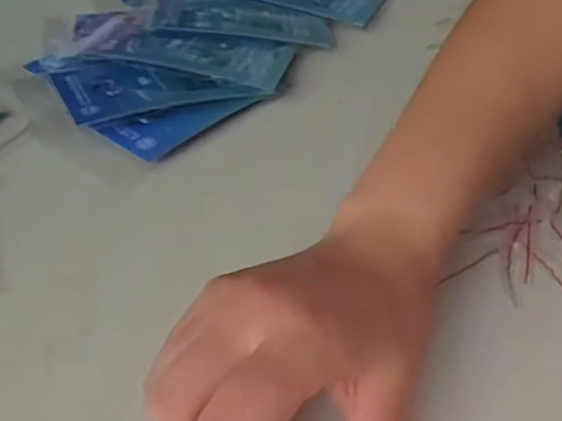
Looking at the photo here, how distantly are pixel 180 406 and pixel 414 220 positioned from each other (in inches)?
4.74

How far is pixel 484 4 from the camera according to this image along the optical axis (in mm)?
333

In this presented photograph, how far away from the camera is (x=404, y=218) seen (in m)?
0.256

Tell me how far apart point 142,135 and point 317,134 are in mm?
114

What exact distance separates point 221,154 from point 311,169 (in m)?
0.057

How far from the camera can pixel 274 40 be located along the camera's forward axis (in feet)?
1.562

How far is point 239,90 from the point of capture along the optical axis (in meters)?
0.420

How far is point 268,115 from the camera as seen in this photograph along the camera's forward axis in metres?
0.420

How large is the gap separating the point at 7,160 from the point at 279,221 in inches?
6.65

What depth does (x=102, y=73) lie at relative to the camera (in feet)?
1.379

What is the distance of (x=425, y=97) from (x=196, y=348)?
0.558 ft

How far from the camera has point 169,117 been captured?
0.398m

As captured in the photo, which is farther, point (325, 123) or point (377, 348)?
point (325, 123)

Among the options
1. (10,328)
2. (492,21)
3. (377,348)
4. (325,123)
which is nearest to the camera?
(377,348)

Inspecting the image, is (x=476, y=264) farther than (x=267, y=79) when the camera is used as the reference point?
No

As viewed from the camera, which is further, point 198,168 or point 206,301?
point 198,168

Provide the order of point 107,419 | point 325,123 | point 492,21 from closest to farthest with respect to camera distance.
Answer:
point 107,419
point 492,21
point 325,123

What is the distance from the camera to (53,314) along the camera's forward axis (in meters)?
0.296

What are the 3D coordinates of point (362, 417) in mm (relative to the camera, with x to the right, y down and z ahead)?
(28, 70, 211)

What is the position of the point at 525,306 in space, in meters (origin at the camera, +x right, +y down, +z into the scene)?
(0.119, 0.047, 0.300)

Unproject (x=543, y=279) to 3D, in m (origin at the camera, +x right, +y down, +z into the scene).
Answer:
(0.133, 0.035, 0.313)

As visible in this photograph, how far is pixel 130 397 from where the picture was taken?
0.261 m

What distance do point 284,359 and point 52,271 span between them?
0.176 m
